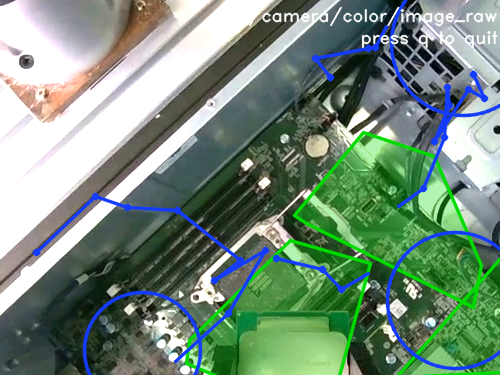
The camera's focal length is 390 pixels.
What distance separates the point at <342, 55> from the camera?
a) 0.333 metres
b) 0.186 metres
a) 0.333 metres
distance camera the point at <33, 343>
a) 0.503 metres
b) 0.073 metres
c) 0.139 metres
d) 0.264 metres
d) 0.264 metres
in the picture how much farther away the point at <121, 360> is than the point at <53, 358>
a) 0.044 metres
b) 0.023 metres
a) 0.044 metres
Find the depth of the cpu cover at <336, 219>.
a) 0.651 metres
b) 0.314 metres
b) 0.314 metres
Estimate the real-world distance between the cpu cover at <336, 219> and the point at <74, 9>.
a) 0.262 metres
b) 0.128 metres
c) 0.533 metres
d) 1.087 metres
a) 0.262 metres
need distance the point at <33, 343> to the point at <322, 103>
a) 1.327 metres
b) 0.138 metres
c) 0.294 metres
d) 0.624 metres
c) 0.294 metres
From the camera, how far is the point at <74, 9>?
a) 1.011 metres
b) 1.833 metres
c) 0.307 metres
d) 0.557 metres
c) 0.307 metres
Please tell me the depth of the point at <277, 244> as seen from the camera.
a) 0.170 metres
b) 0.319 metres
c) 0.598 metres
b) 0.319 metres
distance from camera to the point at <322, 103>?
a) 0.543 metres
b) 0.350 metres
b) 0.350 metres
